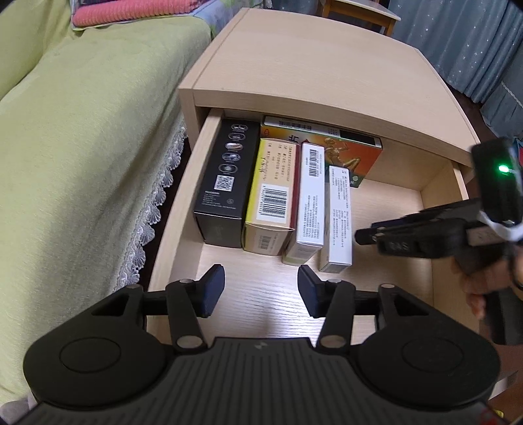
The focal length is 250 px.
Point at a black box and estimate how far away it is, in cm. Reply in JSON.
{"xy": [220, 205], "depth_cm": 21.6}
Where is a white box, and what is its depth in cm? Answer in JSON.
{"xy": [336, 253], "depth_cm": 23.0}
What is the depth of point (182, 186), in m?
0.215
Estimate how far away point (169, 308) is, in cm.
7.7
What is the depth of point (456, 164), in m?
0.259
